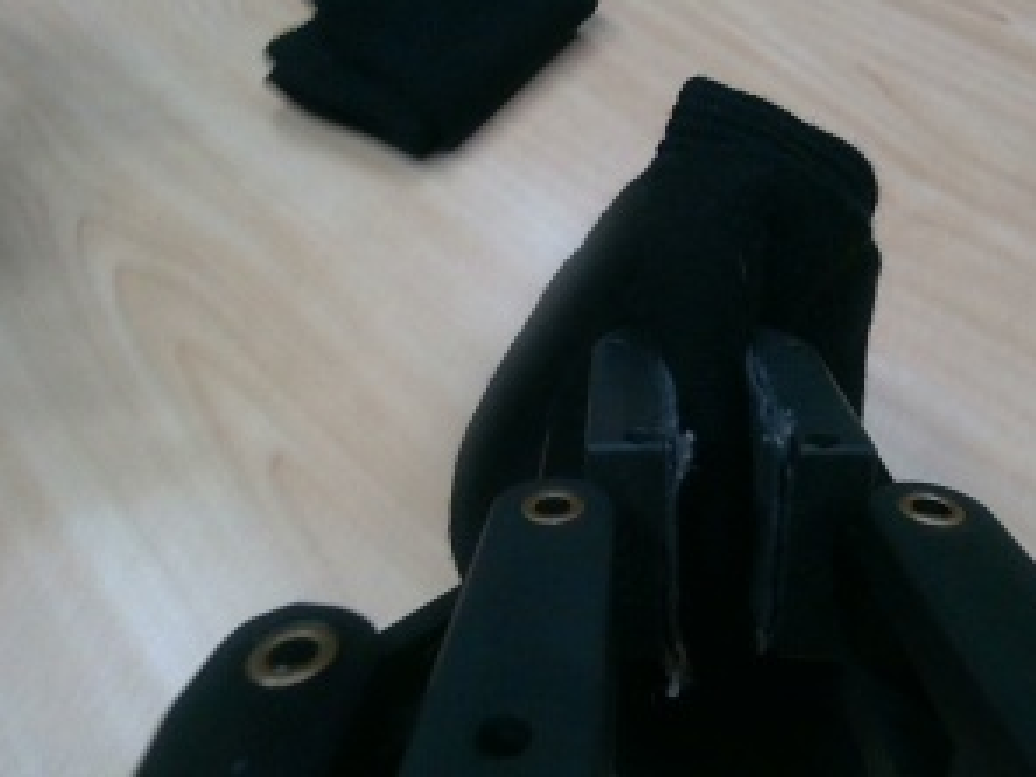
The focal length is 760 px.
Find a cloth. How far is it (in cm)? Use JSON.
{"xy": [446, 12], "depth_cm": 24.9}
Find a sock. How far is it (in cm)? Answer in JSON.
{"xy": [729, 246], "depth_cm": 8.5}
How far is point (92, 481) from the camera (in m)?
0.191
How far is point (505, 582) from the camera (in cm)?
6.0
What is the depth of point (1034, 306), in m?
0.210
